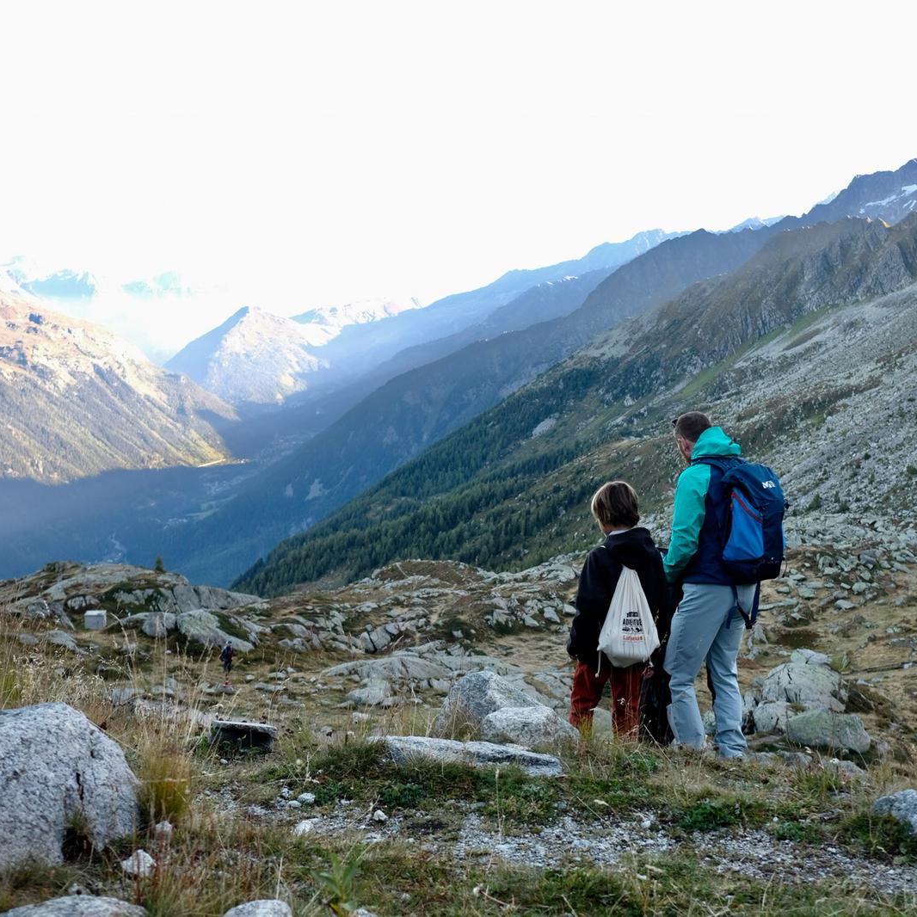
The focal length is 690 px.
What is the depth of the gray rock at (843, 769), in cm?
640.8
